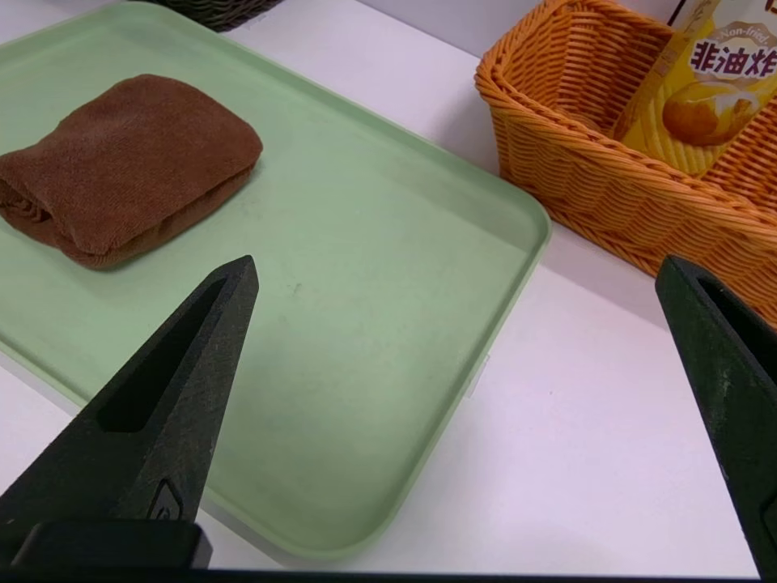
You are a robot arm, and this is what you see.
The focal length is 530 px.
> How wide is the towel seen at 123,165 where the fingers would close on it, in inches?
3.3 inches
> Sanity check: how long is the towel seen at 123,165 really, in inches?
5.0 inches
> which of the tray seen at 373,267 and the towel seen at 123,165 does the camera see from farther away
the tray
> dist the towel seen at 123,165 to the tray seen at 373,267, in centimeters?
14.0 centimeters
